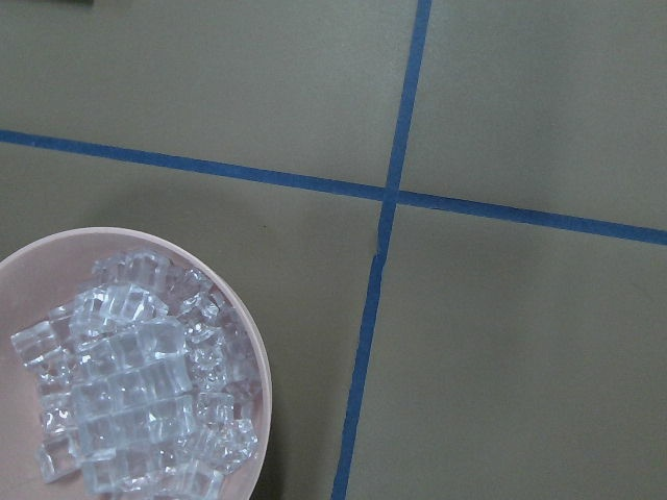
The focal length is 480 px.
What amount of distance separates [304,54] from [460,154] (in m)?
0.14

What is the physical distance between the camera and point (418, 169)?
35.7 cm

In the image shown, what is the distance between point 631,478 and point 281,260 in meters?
0.29

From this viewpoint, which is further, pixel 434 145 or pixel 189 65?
pixel 189 65

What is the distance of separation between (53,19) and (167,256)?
0.819ft

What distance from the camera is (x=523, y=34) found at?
0.35 metres

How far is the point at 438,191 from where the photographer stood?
354mm

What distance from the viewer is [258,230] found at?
366mm

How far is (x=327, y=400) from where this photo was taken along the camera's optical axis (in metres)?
0.35

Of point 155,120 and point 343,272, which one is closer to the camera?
point 343,272

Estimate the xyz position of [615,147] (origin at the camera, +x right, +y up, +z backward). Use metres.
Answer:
(0.200, 0.072, -0.343)

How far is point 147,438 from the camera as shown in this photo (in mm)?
308

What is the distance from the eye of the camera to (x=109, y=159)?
0.38 metres

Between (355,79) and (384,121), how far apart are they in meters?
0.04

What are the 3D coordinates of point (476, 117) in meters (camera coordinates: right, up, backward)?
(0.104, 0.097, -0.355)

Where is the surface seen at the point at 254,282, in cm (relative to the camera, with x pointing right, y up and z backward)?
(-6.0, -2.6, -36.4)

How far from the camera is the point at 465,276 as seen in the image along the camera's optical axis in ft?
1.14

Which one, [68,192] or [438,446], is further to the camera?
[68,192]

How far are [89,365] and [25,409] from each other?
0.206 ft

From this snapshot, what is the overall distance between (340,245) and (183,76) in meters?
0.18

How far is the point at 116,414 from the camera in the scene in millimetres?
310
